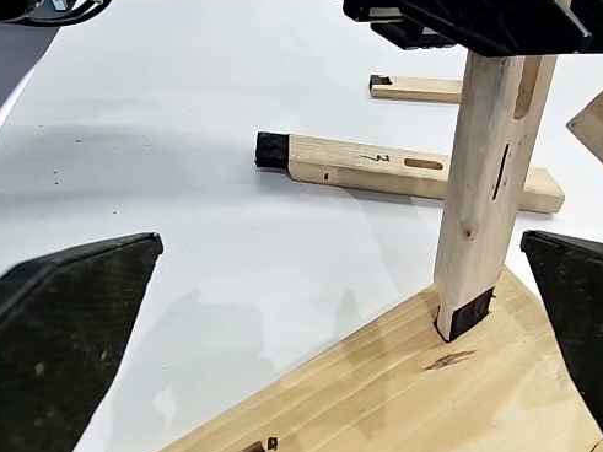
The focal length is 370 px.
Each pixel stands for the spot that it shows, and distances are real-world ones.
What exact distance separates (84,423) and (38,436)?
0.037ft

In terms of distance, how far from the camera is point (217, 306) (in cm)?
23.8

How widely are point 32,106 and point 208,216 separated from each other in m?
0.205

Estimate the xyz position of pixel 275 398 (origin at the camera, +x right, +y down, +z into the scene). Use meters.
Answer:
(-0.013, 0.088, 0.193)

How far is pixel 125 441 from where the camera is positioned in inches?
7.60

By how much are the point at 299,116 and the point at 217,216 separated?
138mm

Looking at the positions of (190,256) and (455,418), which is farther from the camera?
(190,256)

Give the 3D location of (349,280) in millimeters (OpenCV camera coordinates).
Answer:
(33, 37, 251)

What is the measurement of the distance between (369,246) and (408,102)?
7.52 inches

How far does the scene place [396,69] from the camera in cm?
41.7

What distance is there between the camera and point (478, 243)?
0.175 metres

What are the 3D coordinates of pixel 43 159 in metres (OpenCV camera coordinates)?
(-0.201, -0.052, 0.309)

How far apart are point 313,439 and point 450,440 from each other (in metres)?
0.065

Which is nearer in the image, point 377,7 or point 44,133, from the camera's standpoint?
point 377,7

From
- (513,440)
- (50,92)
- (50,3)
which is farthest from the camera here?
(50,92)

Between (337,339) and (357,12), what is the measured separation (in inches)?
7.08

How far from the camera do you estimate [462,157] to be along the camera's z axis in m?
0.158

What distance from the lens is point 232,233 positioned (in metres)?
0.272

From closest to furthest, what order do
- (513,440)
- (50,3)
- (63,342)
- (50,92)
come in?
(63,342), (513,440), (50,3), (50,92)

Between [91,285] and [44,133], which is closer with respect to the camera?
[91,285]

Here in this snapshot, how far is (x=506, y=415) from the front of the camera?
17.8cm

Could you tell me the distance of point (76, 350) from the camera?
7.3 cm

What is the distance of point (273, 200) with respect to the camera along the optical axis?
11.48 inches
